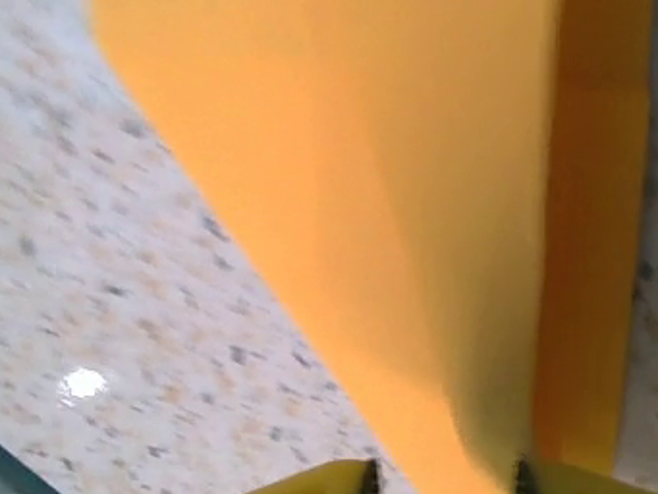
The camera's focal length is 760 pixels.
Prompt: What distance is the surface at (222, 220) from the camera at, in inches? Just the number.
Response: 5.3

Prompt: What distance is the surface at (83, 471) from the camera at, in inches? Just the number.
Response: 7.4

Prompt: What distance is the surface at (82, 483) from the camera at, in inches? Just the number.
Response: 7.5

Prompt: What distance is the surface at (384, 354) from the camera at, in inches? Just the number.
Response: 4.7

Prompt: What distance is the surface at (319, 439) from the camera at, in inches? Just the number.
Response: 5.3

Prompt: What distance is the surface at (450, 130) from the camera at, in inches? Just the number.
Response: 3.9

